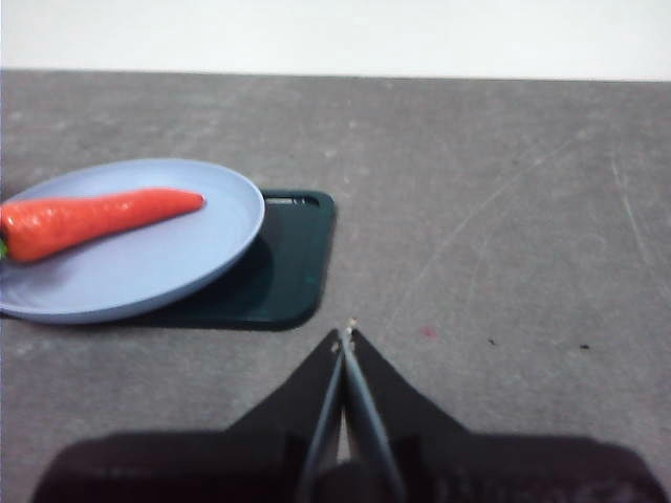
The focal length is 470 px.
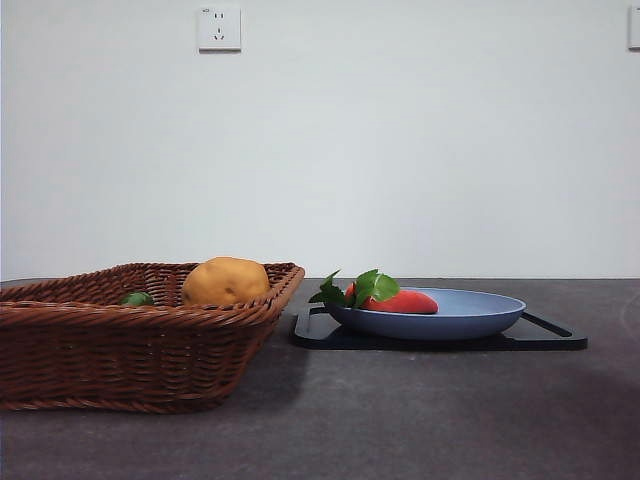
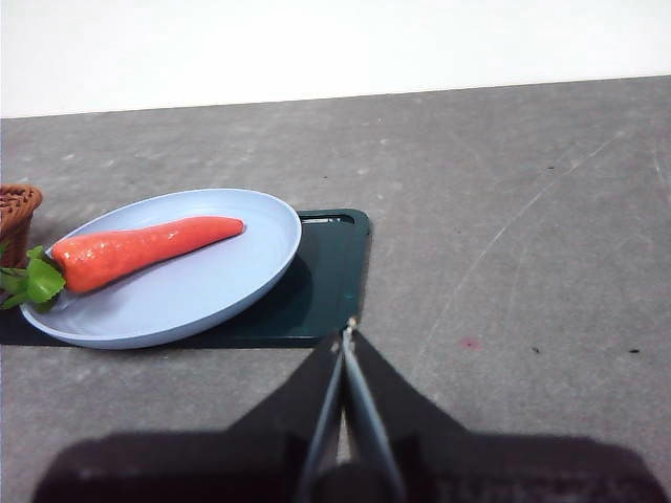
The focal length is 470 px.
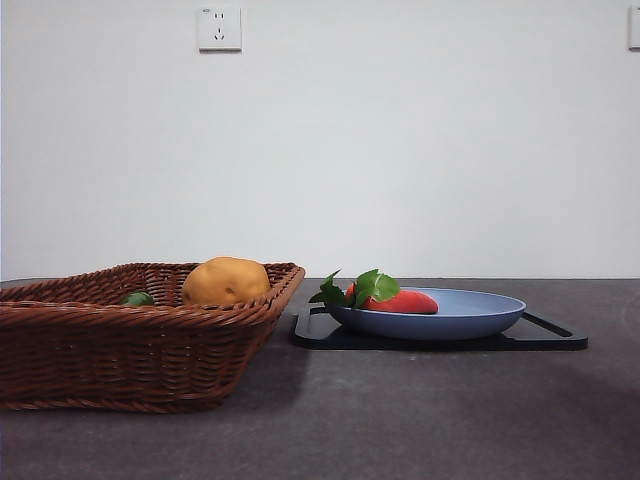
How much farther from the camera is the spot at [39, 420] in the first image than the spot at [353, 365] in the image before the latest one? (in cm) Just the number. 13.9
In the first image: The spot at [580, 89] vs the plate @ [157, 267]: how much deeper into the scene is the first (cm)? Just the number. 32.2
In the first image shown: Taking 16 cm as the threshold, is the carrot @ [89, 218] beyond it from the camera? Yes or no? yes
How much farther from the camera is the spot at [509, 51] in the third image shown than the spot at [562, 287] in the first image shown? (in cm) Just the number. 35.5
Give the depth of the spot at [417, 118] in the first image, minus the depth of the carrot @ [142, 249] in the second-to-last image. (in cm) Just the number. 22.2
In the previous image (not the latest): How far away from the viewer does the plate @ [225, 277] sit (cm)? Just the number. 35.7
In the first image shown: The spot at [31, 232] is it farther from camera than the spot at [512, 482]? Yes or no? yes
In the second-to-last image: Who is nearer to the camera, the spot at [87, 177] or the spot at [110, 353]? spot at [110, 353]
